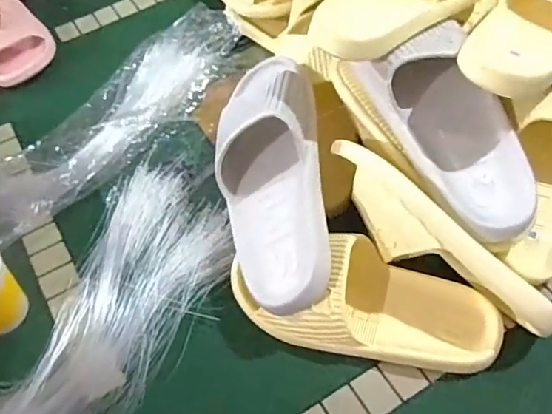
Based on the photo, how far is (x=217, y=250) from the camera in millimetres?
573

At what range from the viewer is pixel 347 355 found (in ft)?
1.663

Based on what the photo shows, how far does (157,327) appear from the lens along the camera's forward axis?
1.734 ft

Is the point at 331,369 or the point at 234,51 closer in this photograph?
the point at 331,369

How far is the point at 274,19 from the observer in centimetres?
74.7

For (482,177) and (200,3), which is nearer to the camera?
(482,177)

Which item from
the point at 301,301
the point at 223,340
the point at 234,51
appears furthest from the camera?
the point at 234,51

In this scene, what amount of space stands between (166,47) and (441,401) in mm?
541

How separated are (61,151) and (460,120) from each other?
455 mm

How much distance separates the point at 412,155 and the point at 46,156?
43.1 centimetres

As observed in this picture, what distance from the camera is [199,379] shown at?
20.14 inches

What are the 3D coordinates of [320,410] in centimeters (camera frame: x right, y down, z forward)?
(3.9, 18.1, 48.8)

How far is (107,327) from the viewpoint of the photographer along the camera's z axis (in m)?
0.529

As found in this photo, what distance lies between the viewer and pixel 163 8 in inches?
32.58

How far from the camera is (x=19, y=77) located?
0.753 meters

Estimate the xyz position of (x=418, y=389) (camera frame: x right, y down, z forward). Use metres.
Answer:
(0.128, 0.164, 0.495)

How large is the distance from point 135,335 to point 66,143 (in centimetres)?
27.6

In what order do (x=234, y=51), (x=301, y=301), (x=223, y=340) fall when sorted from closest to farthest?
1. (x=301, y=301)
2. (x=223, y=340)
3. (x=234, y=51)

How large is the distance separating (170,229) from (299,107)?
0.191 metres

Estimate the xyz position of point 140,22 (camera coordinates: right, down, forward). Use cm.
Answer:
(-20.0, -27.4, 81.8)

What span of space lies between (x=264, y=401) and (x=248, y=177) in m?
0.218

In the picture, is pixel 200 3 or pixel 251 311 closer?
pixel 251 311

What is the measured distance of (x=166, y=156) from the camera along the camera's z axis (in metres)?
0.660
